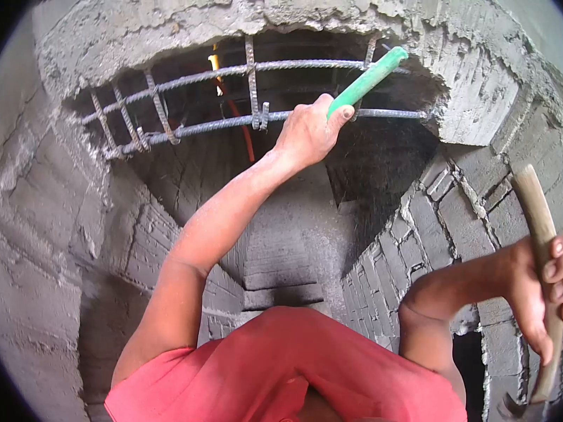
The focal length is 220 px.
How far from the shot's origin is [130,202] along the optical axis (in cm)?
47.3

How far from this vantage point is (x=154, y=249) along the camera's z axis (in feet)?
1.887

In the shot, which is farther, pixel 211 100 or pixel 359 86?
pixel 211 100

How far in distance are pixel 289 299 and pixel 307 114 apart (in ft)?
5.686

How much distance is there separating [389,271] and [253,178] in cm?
130.7

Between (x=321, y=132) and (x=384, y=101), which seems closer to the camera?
(x=321, y=132)

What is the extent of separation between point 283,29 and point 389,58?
151 millimetres

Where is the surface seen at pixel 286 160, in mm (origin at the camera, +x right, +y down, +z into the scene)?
(7, -72, 302)

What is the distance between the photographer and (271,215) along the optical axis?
3.171 meters

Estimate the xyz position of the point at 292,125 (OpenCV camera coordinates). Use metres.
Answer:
(0.015, -0.128, 0.303)

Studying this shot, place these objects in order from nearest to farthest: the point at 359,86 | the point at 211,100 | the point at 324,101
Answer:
the point at 359,86, the point at 324,101, the point at 211,100

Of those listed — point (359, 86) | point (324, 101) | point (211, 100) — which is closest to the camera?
point (359, 86)

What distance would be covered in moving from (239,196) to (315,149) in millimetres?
128

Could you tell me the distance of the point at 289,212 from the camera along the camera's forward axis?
3210mm

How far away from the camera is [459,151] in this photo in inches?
21.42

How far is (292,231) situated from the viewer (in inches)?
114.84

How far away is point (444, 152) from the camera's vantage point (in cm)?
62.8

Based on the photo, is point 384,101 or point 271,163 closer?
point 271,163

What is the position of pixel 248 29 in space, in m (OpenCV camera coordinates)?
(-0.045, -0.225, 0.194)

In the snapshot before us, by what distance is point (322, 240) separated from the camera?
2.875 meters

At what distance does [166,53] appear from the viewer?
0.205 m

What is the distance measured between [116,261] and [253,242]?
2.244m

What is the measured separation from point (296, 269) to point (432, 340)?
199.5 centimetres
